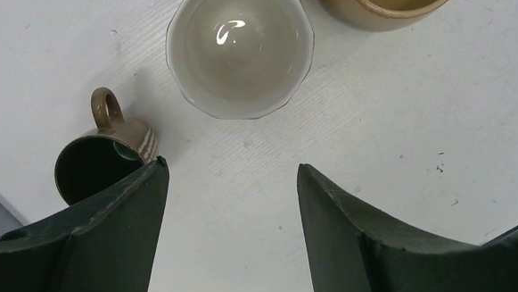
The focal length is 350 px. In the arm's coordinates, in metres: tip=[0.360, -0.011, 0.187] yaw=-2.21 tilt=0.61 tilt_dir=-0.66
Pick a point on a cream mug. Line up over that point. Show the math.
Cream mug: at (239, 49)
Going straight down, the gripper lands at: (237, 95)
Gap right in the picture ≈ 0.002 m
Gap up in the picture ≈ 0.041 m
Picture right, in the arm's axes = (cos(yaw), sin(yaw)) = (cos(-2.21), sin(-2.21)) = (-0.597, -0.803)
Picture up, in the arm's axes = (-sin(yaw), cos(yaw)) = (0.803, -0.597)
Move = gap right × picture right + gap up × picture up = 0.002 × (-0.597, -0.803) + 0.041 × (0.803, -0.597) = (0.032, -0.026) m
Goal = tip + move = (0.360, -0.011) + (0.032, -0.026) = (0.392, -0.037) m
Distance to move = √(0.032² + (-0.026)²) = 0.041 m
Lined up before the move (within 0.02 m)? 0.041 ≥ 0.02, so no
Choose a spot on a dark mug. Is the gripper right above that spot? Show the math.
Dark mug: at (98, 159)
Going straight down, the gripper lands at: (237, 95)
Gap right in the picture ≈ -0.117 m
Gap up in the picture ≈ -0.047 m
Picture right, in the arm's axes = (cos(yaw), sin(yaw)) = (cos(-2.21), sin(-2.21)) = (-0.597, -0.803)
Picture up, in the arm's axes = (-sin(yaw), cos(yaw)) = (0.803, -0.597)
Move = gap right × picture right + gap up × picture up = -0.117 × (-0.597, -0.803) + (-0.047) × (0.803, -0.597) = (0.032, 0.122) m
Goal = tip + move = (0.360, -0.011) + (0.032, 0.122) = (0.392, 0.111) m
Distance to move = √(0.032² + 0.122²) = 0.126 m
Lined up (within 0.02 m)? 0.126 ≥ 0.02, so no
